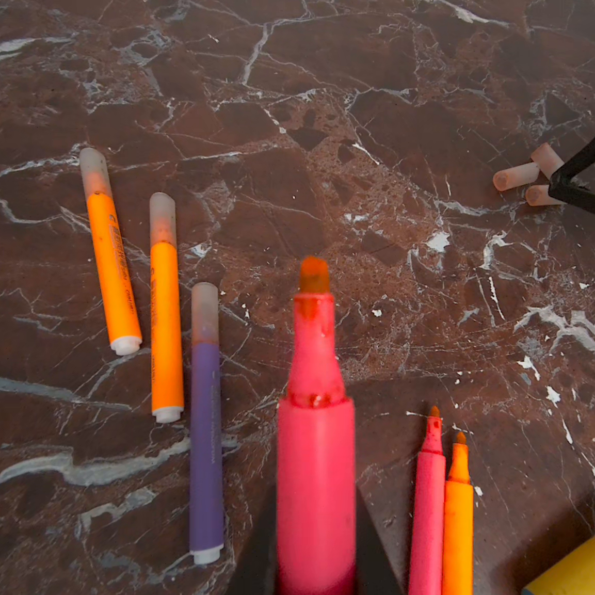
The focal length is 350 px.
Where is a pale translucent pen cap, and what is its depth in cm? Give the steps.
Location: (161, 203)
Endpoints: (162, 192), (163, 241)
Size in the image = √((163 − 162)² + (241 − 192)²) = 49 px
True size ≈ 3.2 cm
Depth = focal length × true size / size in the image = 350 × 3.2 / 49 = 22.9 cm
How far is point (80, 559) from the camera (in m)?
0.161
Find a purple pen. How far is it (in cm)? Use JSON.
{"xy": [206, 368], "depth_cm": 18.8}
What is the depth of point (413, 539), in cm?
18.1
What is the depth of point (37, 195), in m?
0.225
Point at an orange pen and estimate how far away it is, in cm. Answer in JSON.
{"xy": [106, 235], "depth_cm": 20.7}
